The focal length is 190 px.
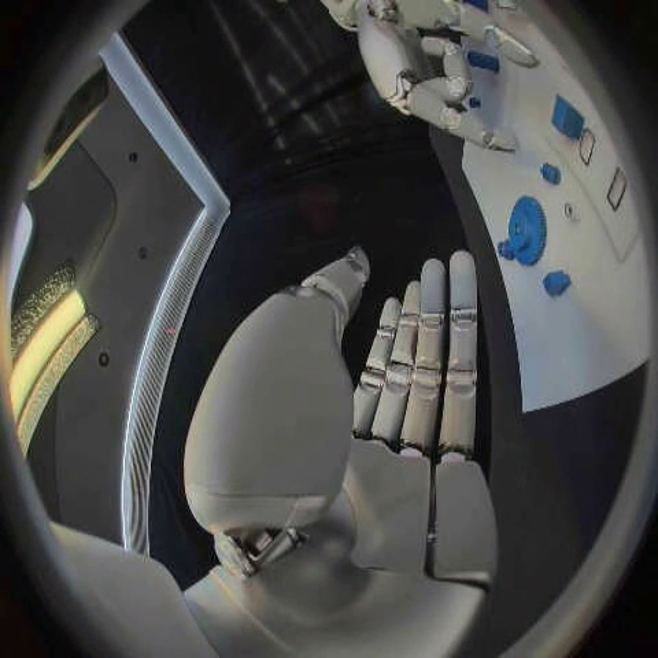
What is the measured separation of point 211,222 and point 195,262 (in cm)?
34.7

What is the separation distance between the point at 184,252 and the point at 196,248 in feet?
0.36

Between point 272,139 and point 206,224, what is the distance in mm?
789

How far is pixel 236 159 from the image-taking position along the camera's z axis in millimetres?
1188

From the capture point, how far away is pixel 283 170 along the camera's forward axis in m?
1.21

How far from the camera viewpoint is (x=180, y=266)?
3.647 ft

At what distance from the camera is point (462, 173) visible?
28.7 centimetres

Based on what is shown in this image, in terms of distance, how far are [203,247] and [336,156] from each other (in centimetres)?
119.2

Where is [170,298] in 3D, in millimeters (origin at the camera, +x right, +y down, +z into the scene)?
(-1192, -181, 1048)

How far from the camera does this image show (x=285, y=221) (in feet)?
3.32

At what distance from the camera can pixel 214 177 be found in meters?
1.22

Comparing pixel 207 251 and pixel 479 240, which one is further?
pixel 207 251

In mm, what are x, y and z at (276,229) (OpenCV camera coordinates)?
(-334, -477, 1018)

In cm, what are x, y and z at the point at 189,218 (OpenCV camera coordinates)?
(-118.0, -73.2, 115.9)

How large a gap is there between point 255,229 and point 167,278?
780mm

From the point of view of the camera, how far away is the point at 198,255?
122.6cm

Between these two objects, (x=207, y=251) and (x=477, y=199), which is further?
(x=207, y=251)

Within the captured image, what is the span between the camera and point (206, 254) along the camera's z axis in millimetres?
1286

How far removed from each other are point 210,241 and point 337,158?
115.9 centimetres

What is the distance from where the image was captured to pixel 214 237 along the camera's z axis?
1.35m
